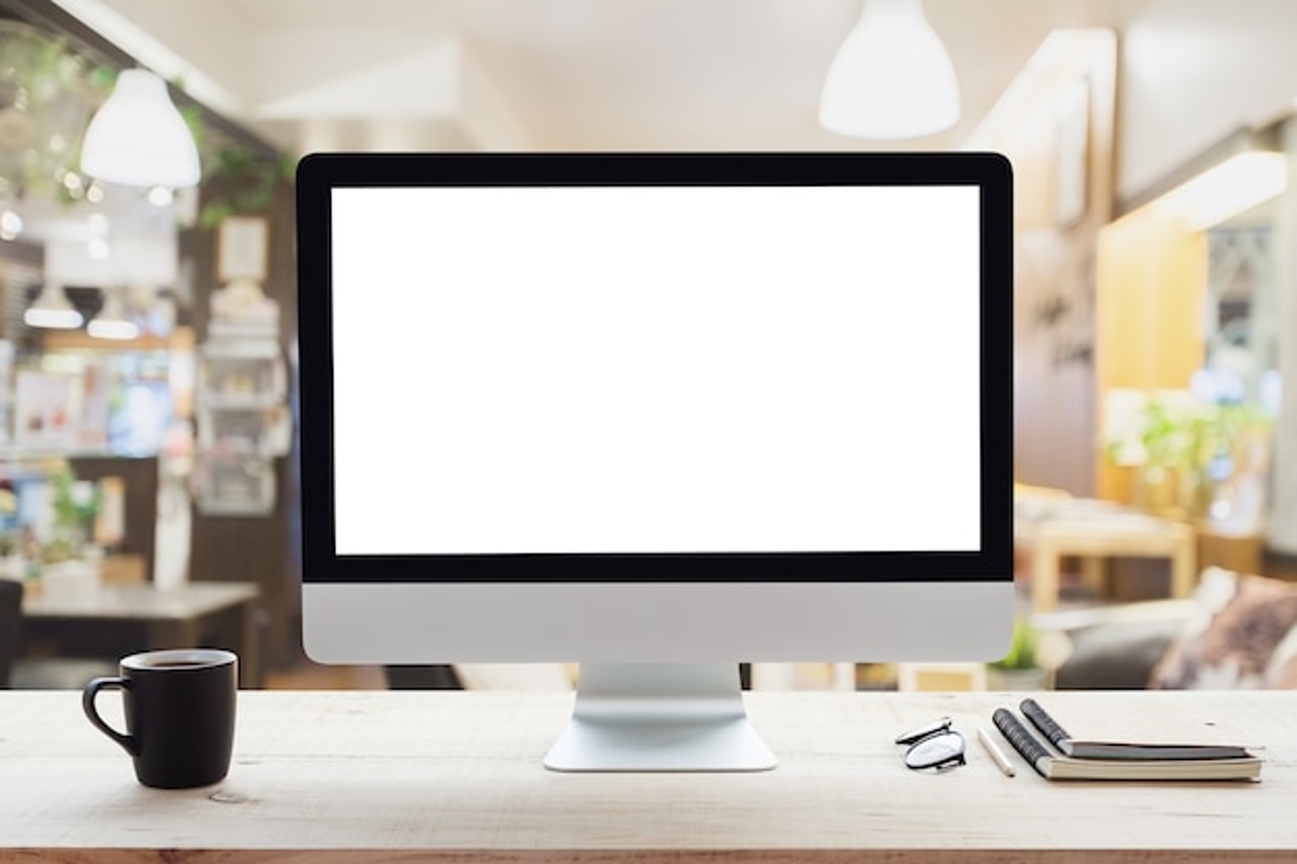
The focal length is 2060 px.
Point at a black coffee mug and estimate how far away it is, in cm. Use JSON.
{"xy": [175, 713], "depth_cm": 143.2}
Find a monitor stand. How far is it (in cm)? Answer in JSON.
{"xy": [659, 720], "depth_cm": 156.4}
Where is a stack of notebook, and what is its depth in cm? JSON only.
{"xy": [1119, 753], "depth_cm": 145.7}
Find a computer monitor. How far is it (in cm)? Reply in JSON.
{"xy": [657, 421], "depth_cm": 148.5}
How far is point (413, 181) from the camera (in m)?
1.482
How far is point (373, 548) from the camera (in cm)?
148.7
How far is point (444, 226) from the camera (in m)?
1.485
